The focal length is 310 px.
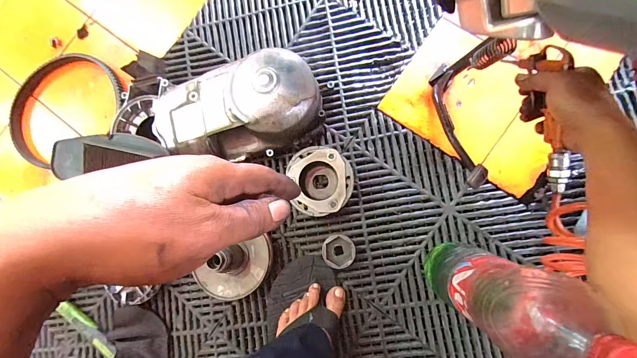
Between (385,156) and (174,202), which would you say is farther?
(385,156)

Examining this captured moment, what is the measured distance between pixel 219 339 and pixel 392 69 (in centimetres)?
56.5

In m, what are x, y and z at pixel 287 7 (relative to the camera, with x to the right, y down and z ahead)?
(-0.059, -0.329, 0.590)

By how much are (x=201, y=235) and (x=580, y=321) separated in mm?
278

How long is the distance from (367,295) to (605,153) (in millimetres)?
360

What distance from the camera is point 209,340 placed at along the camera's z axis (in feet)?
1.738

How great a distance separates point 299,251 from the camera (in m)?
0.536

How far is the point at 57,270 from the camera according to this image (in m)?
0.119

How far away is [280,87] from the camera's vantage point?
46.5 cm

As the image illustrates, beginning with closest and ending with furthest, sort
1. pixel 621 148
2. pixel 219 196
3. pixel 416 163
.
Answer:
pixel 219 196, pixel 621 148, pixel 416 163

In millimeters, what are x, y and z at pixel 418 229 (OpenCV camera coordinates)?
(169, 84, 514)

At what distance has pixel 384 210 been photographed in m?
0.525

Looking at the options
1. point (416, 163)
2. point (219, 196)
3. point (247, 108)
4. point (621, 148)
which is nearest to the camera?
point (219, 196)

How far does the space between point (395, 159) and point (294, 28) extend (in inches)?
12.32

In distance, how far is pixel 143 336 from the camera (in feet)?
1.769

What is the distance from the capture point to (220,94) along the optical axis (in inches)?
19.59

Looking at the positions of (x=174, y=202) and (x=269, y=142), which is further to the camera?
(x=269, y=142)

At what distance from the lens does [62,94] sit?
63.4 centimetres

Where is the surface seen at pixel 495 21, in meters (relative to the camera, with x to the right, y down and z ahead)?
(0.102, -0.090, 0.177)

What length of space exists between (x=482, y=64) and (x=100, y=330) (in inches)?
29.87

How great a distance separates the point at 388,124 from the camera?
535mm

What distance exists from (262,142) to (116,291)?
0.369m

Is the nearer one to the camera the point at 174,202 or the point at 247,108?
the point at 174,202
